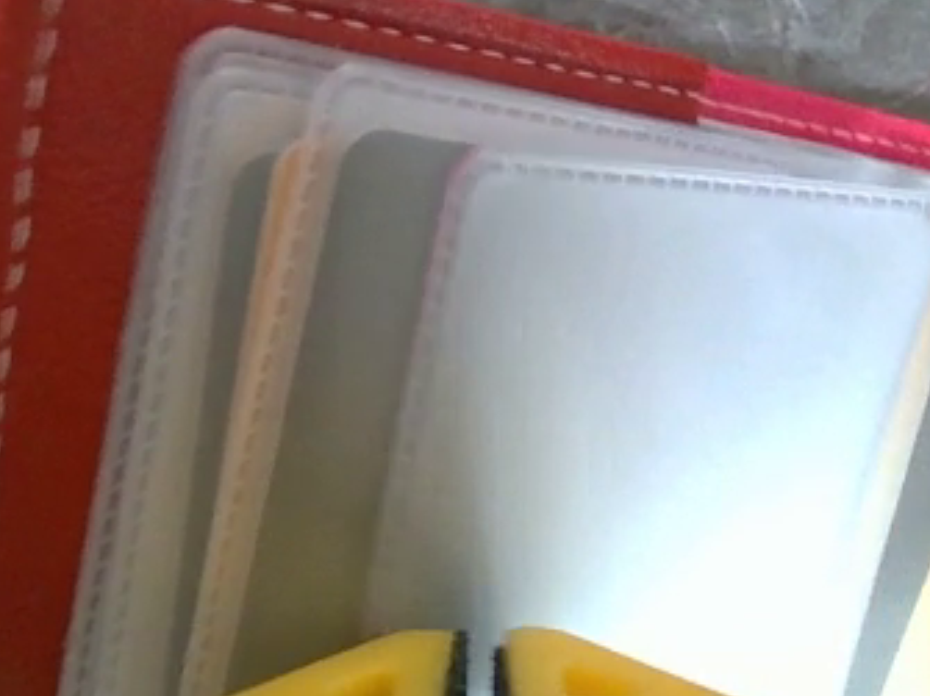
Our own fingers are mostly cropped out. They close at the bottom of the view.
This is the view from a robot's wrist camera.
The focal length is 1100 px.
whats the distance gripper tips -> the pale sleeve @ (673, 414)
Use cm. Digits only. Answer: 2.9
